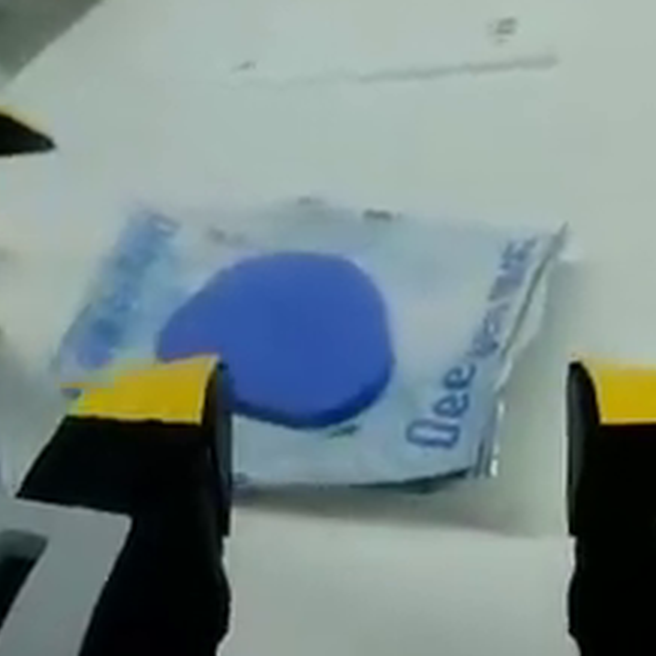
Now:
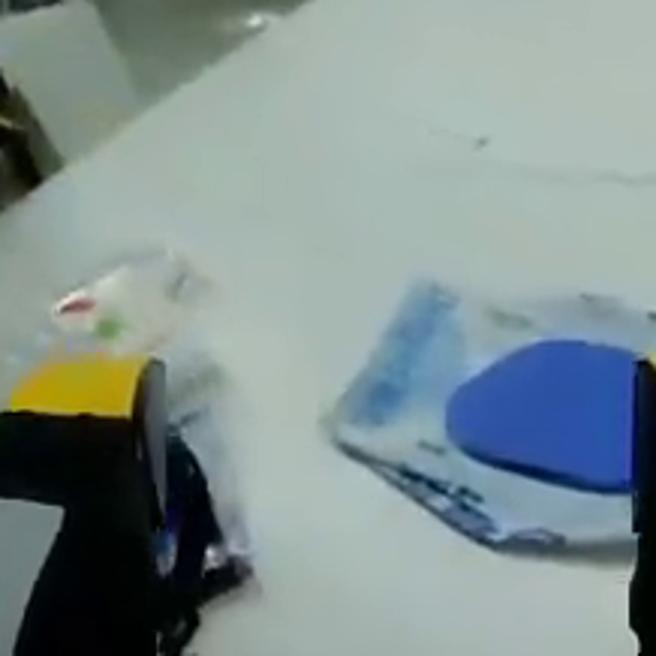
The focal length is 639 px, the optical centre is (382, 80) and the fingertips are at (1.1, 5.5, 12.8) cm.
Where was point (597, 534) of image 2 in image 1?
[288, 475]
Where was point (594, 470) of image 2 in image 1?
[298, 402]
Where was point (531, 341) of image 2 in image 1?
[244, 257]
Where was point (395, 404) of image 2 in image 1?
[116, 340]
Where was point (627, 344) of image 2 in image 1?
[341, 251]
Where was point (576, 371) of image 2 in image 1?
[292, 286]
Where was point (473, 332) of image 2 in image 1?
[191, 255]
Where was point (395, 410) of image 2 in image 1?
[116, 346]
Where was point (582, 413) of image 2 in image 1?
[301, 335]
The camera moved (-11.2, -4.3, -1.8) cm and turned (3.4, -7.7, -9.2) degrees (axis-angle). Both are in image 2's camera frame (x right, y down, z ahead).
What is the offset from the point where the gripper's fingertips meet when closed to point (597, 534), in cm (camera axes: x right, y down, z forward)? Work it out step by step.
Match in image 1: (288, 475)
Lens distortion: too large to triangulate
Depth ~ 18.7 cm
Right of the camera ~ 8.2 cm
Down from the camera ~ 17.3 cm
From the fingertips = (right, down, depth) - fingertips = (8.2, 17.3, 18.7) - (1.1, 5.5, 12.8) = (7.1, 11.8, 5.9) cm
Between the fingers? no
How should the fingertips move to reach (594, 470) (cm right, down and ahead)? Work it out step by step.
Match in image 1: (298, 402)
Lens distortion: too large to triangulate
Depth ~ 21.4 cm
Right of the camera ~ 8.6 cm
Down from the camera ~ 15.9 cm
From the fingertips = (right, down, depth) - fingertips = (8.6, 15.9, 21.4) - (1.1, 5.5, 12.8) = (7.5, 10.4, 8.6) cm
Between the fingers? no
